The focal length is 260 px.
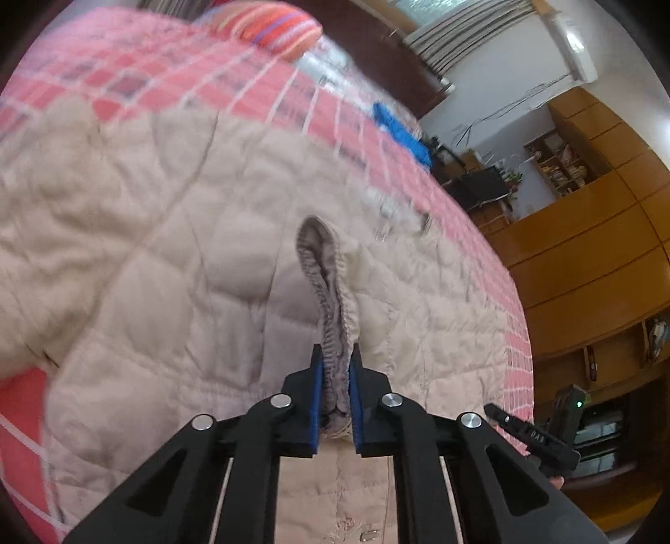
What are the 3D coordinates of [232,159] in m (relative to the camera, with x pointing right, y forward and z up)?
(-0.086, 0.184, 0.104)

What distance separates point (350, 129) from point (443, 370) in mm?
361

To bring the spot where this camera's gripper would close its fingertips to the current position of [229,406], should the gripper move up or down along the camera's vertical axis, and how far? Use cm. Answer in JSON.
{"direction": "down", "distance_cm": 3.3}

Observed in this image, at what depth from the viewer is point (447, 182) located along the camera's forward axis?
6.368ft

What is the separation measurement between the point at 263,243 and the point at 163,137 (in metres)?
0.128

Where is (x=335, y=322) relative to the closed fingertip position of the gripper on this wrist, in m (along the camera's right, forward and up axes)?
(0.000, -0.009, 0.016)

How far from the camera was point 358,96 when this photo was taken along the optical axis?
139.5 centimetres

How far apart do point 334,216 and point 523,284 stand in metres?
1.877

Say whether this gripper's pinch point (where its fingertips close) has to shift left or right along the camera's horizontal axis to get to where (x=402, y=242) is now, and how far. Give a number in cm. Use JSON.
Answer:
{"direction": "right", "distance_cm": 7.8}

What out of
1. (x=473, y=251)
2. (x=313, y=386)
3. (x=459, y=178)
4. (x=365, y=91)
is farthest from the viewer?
(x=459, y=178)

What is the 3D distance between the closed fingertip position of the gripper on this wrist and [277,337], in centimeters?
4.4

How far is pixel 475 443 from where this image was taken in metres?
0.053

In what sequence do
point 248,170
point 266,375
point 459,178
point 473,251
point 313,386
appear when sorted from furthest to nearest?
point 459,178 > point 473,251 > point 248,170 > point 266,375 > point 313,386

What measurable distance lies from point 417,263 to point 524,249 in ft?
6.228

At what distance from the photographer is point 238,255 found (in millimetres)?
161

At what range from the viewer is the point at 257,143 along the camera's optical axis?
21.0 centimetres

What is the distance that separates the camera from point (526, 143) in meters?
2.005

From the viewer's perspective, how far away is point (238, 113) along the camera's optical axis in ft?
0.685

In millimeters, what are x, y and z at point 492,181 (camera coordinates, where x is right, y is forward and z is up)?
(1441, 1907, 946)

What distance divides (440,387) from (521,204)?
2.953m

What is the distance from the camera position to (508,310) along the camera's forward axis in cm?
57.0

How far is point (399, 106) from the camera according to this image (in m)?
1.885

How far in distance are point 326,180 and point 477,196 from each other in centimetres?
222.6

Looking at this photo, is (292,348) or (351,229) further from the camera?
(351,229)

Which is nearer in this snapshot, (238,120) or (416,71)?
(238,120)

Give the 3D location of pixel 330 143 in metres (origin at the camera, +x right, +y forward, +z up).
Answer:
(-0.006, 0.291, 0.178)
